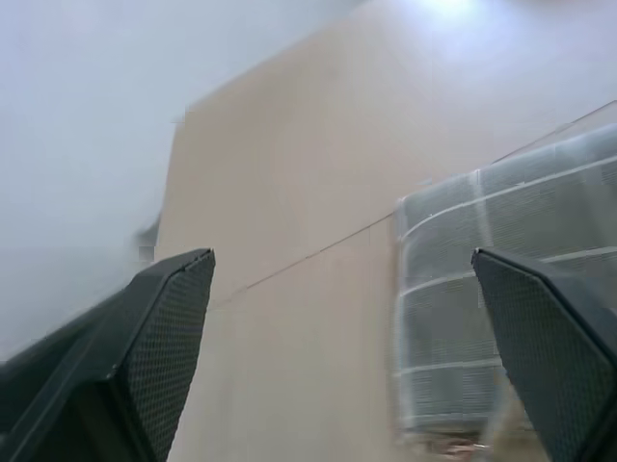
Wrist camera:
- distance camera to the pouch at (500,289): 3.5 inches
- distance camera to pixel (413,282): 9.3 inches
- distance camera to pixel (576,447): 2.5 inches
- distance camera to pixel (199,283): 3.5 inches
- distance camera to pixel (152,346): 2.5 inches
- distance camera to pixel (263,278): 13.5 inches
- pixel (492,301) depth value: 3.7 inches
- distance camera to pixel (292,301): 12.2 inches
